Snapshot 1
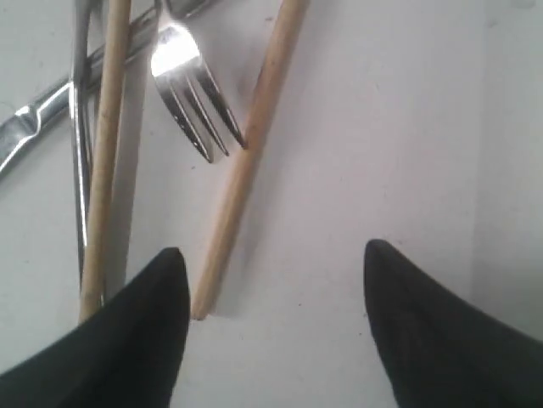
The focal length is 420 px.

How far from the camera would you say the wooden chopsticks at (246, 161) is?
I'd say 166 mm.

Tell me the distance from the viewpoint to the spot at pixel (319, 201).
About 169 mm.

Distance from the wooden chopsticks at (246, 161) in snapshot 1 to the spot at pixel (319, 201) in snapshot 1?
It comes to 34 mm.

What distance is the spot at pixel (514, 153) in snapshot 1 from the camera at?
About 169 mm from the camera.

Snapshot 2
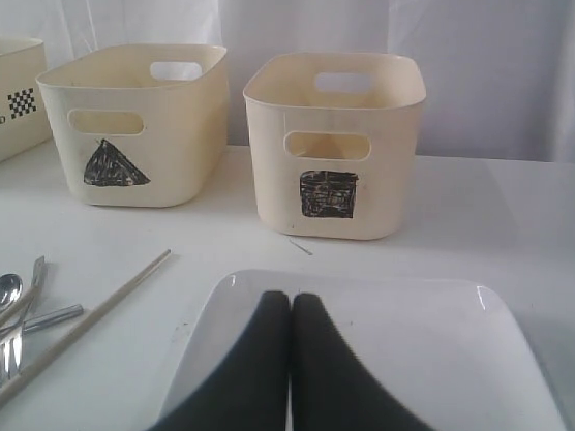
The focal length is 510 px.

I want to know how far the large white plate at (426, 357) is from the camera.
It's about 382 mm away.

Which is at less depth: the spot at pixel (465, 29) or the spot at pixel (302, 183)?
The spot at pixel (302, 183) is closer to the camera.

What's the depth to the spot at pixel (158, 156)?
Estimated at 559 mm.

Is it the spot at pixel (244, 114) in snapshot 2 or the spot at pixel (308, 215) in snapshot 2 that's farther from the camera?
The spot at pixel (244, 114) in snapshot 2 is deeper.

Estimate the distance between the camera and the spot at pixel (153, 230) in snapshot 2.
It's 557 mm away.

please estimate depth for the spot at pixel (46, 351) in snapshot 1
It's roughly 75 mm from the lens.

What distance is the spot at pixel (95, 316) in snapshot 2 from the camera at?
I'd estimate 434 mm.

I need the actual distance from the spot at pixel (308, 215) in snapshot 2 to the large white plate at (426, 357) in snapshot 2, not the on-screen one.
Best guess: 188 mm.

